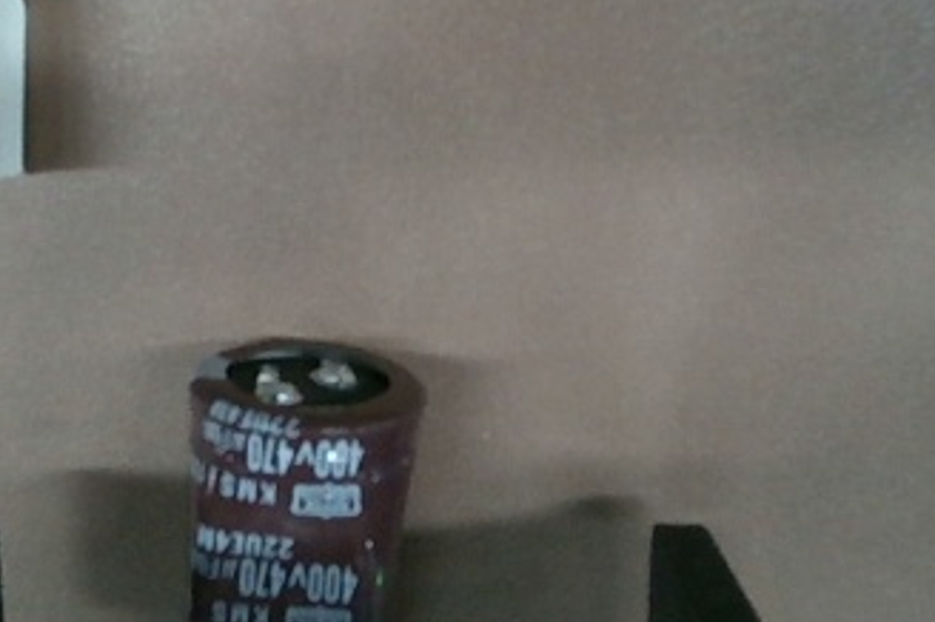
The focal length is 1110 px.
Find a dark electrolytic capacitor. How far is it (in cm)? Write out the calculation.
Pixel: (300, 426)
Edges: (193, 586), (384, 596)
Apparent span = sqrt((384 - 193)^2 + (596 - 586)^2) = 191 px
Physical span ≈ 2.3 cm
Depth = focal length * physical span / apparent span = 1110 * 2.3 / 191 = 13.4 cm
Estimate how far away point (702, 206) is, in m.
0.147
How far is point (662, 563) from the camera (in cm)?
14.3
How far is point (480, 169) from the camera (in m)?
0.149
